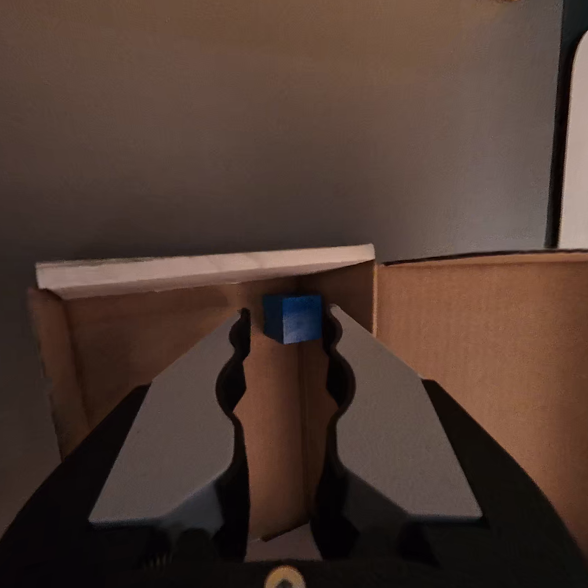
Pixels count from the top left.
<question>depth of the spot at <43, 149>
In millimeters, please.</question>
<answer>about 130mm</answer>
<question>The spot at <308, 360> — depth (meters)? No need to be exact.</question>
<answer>about 0.17m</answer>
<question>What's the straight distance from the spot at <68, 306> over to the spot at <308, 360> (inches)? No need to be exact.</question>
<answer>about 4in</answer>
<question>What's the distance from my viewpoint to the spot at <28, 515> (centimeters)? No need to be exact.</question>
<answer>about 6cm</answer>
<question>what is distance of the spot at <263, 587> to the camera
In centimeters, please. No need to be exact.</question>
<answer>about 4cm</answer>
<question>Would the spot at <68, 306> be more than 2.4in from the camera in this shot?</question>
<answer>yes</answer>
